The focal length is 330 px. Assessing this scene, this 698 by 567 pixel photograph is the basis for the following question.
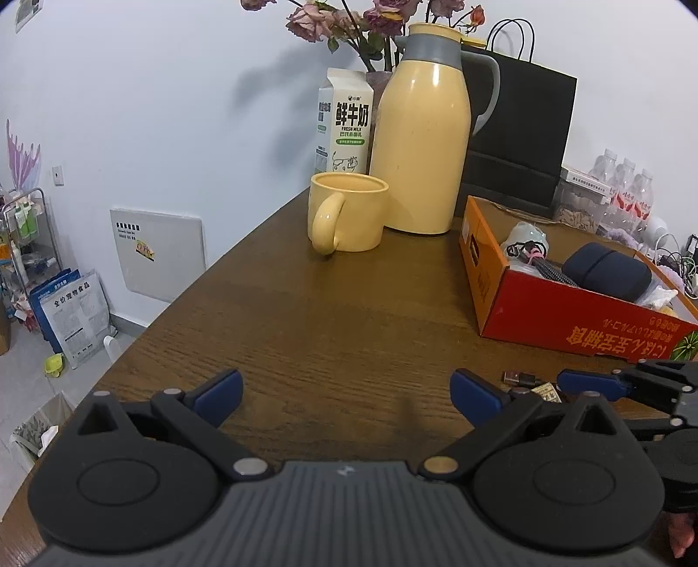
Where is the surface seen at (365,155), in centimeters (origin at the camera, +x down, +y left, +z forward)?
(-23.1, -3.1, 52.3)

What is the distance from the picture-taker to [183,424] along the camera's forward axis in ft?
0.238

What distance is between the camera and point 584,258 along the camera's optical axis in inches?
12.71

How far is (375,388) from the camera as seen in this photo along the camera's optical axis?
21.7cm

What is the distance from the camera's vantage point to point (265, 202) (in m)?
0.778

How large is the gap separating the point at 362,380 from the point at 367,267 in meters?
0.167

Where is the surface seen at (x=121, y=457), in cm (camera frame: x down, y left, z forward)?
(3.6, 4.9, 5.2)

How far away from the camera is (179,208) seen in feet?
2.763

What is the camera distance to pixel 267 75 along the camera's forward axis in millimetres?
612

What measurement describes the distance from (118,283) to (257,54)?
100.2 centimetres

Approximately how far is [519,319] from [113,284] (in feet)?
4.584

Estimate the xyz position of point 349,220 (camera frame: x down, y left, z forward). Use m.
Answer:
(-0.081, -0.003, 0.365)

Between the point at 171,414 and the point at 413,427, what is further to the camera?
the point at 413,427

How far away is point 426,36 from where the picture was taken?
0.335m

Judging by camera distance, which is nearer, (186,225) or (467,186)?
(467,186)

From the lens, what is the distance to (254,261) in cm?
35.2

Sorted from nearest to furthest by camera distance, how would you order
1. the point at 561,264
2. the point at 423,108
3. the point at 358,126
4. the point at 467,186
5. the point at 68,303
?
1. the point at 423,108
2. the point at 561,264
3. the point at 358,126
4. the point at 467,186
5. the point at 68,303

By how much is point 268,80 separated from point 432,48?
431 millimetres

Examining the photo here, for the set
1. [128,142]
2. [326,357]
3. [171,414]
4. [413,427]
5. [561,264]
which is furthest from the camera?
[128,142]

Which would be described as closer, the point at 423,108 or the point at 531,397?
the point at 531,397

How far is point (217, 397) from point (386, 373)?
14.1cm

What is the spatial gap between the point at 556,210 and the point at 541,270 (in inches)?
13.20

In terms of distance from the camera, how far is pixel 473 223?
364 millimetres
